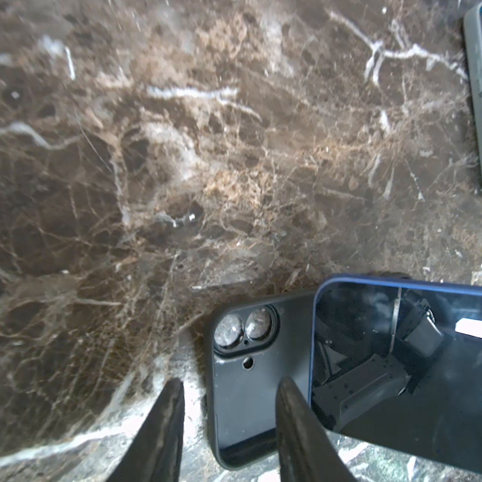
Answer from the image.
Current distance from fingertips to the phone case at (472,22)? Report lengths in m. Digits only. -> 0.326
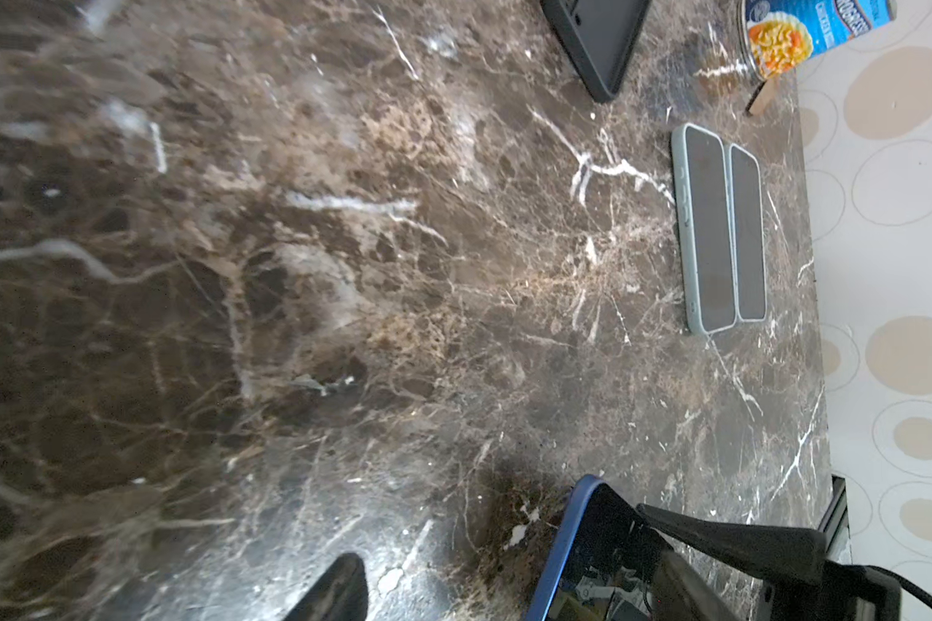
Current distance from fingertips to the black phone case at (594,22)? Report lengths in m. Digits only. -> 0.279
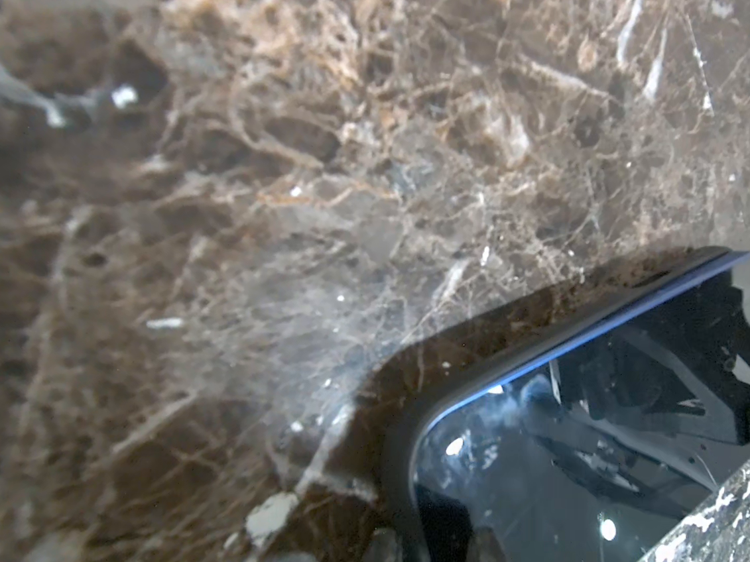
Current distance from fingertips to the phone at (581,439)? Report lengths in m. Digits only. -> 0.048
